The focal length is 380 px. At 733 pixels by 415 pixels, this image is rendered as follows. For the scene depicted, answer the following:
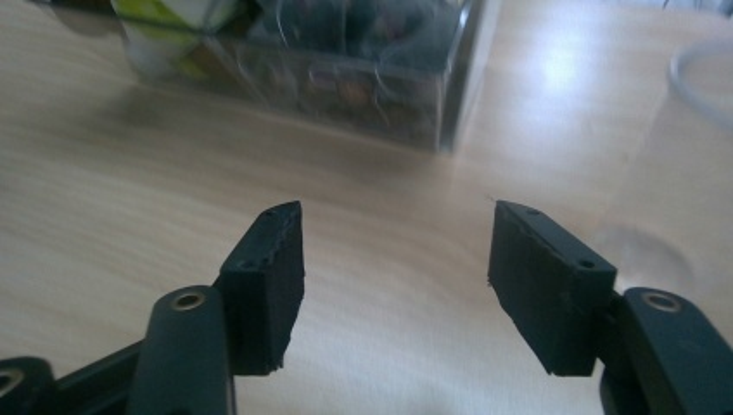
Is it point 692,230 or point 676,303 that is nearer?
point 676,303

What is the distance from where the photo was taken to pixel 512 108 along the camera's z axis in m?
0.273

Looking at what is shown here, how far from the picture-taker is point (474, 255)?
7.46 inches

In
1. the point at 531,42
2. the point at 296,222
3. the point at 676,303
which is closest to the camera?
the point at 676,303

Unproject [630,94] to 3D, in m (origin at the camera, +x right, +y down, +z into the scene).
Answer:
(0.201, -0.086, 0.284)

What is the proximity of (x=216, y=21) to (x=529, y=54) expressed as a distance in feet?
0.840

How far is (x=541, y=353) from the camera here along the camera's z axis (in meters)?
0.079

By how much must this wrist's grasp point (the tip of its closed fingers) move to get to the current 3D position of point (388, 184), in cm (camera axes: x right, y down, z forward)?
(0.4, -2.0, 11.1)

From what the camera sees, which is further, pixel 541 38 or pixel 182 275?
pixel 541 38

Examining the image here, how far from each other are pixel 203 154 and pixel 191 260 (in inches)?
3.25

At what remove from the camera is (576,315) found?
7.1cm

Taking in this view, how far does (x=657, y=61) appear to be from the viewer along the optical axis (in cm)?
31.6

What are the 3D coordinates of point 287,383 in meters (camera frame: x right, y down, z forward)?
(-0.031, 0.071, 0.150)

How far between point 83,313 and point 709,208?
324 millimetres

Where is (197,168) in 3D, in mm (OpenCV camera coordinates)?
(-105, -24, 234)

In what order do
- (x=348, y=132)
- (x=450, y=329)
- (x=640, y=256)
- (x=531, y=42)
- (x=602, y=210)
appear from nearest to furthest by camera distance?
(x=450, y=329) → (x=640, y=256) → (x=602, y=210) → (x=348, y=132) → (x=531, y=42)

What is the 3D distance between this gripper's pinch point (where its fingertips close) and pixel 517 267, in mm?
36

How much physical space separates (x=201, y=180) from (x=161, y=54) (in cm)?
9.9

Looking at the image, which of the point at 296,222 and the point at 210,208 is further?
the point at 210,208

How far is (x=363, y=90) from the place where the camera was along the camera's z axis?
0.201m

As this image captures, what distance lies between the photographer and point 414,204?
0.212 metres

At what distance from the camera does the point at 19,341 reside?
163 mm

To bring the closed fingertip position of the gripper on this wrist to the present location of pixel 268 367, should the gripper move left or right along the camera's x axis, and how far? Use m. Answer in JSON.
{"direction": "left", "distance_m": 0.028}

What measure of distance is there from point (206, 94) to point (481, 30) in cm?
20.1

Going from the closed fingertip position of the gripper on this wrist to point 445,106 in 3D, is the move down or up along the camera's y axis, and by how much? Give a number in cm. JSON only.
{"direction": "up", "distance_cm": 6.6}

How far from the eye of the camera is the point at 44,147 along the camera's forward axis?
0.250m

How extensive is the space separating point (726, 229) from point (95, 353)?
313mm
